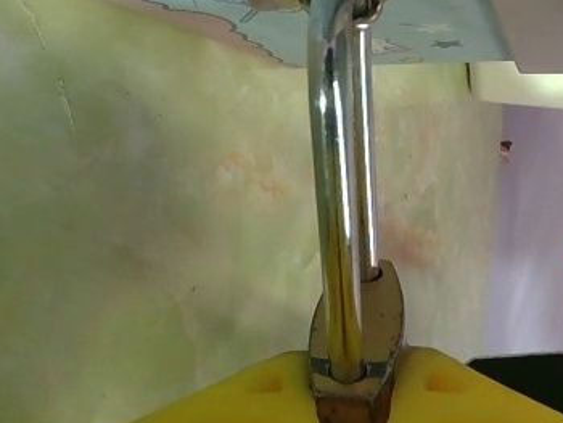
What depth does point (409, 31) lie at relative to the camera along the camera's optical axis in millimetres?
118

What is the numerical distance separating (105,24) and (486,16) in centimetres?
6.5

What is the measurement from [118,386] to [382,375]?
5.3cm

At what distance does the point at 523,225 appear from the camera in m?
0.66

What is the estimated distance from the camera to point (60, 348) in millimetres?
103

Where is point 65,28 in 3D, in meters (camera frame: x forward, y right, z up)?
(0.097, -0.033, 0.028)

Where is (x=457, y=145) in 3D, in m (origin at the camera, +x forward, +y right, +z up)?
(0.407, 0.116, 0.044)

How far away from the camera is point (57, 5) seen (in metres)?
0.10

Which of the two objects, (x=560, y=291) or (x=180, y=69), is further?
(x=560, y=291)

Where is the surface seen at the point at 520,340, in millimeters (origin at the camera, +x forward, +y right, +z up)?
(628, 241, -130)

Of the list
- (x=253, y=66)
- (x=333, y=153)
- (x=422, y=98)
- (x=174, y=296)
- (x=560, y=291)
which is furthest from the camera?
(x=560, y=291)

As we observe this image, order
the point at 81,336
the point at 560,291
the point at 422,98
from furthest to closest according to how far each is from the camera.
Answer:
the point at 560,291 > the point at 422,98 > the point at 81,336

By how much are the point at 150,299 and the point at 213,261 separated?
2.2 centimetres

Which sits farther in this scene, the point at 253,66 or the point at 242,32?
the point at 253,66

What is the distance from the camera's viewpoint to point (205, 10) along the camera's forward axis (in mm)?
112

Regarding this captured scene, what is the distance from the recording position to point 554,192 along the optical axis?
658mm

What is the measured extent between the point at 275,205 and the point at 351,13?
0.10 meters

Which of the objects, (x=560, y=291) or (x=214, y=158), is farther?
(x=560, y=291)

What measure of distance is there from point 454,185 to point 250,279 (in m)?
0.27

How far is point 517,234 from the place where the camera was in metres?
0.66

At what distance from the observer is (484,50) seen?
12.8 cm

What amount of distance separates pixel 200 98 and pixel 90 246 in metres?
0.04

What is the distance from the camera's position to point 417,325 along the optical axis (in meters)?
0.32
